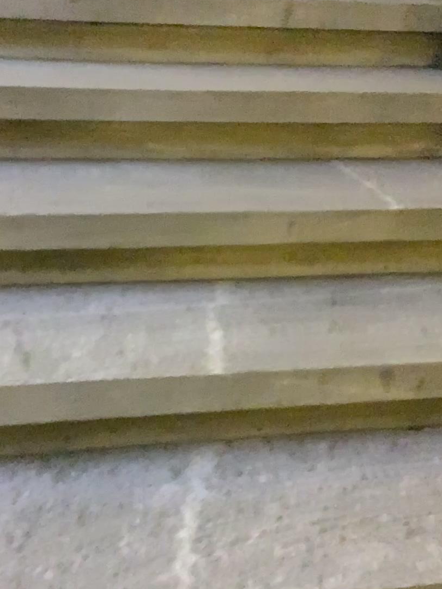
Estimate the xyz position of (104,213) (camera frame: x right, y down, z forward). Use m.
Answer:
(-0.20, -0.14, 1.53)

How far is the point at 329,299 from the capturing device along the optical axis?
1614 mm

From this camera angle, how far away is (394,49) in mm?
2266

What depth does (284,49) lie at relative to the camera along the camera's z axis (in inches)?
86.4

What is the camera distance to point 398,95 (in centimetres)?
198

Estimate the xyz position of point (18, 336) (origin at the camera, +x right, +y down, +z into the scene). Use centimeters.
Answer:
(-32, 7, 137)

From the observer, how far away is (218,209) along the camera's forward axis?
5.17 ft

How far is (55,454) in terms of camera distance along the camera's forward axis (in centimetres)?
133

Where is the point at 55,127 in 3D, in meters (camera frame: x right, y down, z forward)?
(-0.35, -0.35, 1.85)

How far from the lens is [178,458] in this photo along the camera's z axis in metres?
1.36

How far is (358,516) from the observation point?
1.26 m

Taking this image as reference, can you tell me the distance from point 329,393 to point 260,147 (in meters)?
0.71

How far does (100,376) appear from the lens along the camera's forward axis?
1.28 metres
